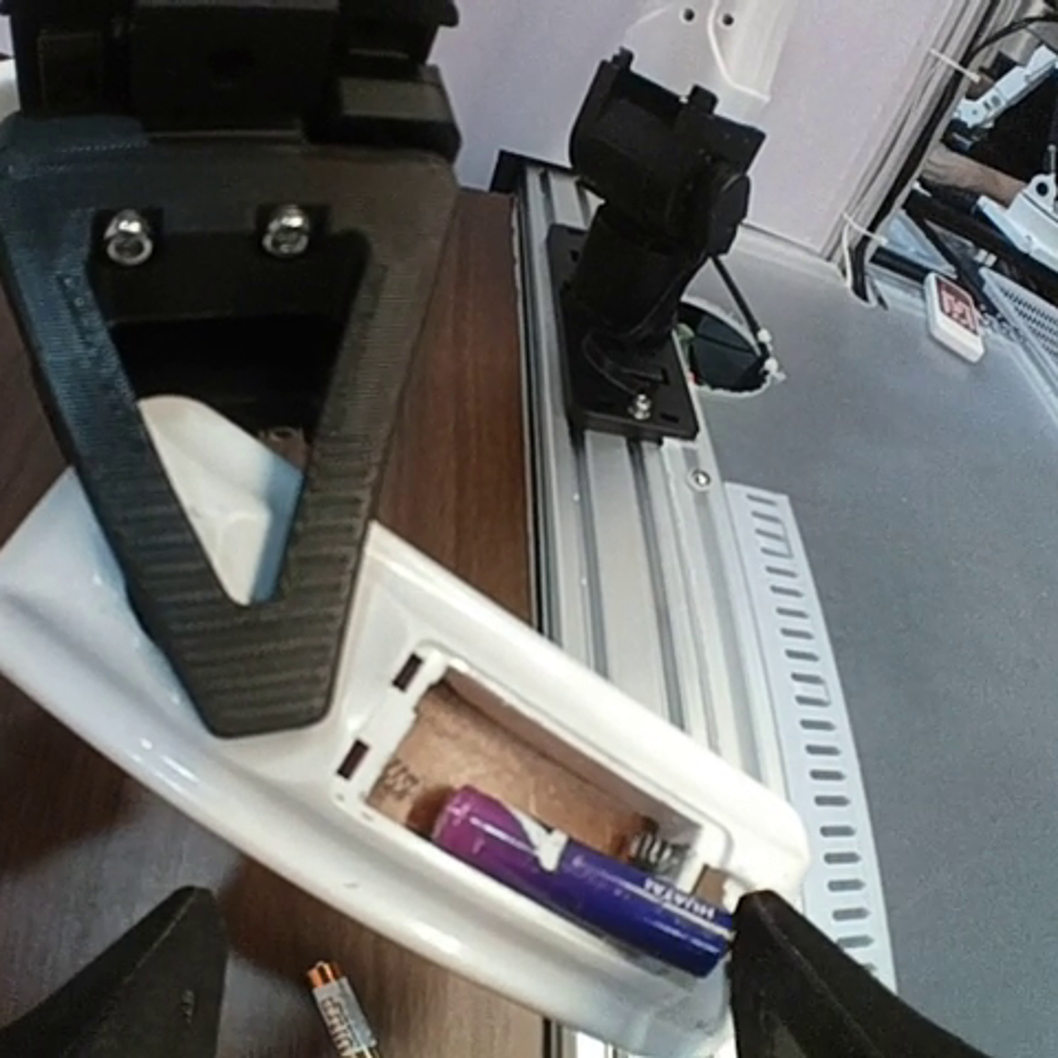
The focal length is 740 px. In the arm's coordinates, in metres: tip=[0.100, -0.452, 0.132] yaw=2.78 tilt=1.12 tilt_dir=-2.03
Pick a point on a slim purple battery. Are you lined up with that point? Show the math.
Slim purple battery: at (565, 876)
Spot straight below the gripper: (477, 935)
Offset right in the image ≈ 0.010 m
Offset up in the image ≈ 0.006 m
Image right, in the arm's axes = (cos(yaw), sin(yaw)) = (cos(2.78), sin(2.78)) = (-0.935, 0.354)
Image up, in the arm's axes = (-sin(yaw), cos(yaw)) = (-0.354, -0.935)
Move = offset right · image right + offset up · image up = 0.010 · (-0.935, 0.354) + 0.006 · (-0.354, -0.935) = (-0.011, -0.002) m
Target = tip + move = (0.100, -0.452) + (-0.011, -0.002) = (0.089, -0.454) m
Distance to move = √((-0.011)² + (-0.002)²) = 0.011 m
Lined up (within 0.02 m)? 0.011 < 0.02, so yes
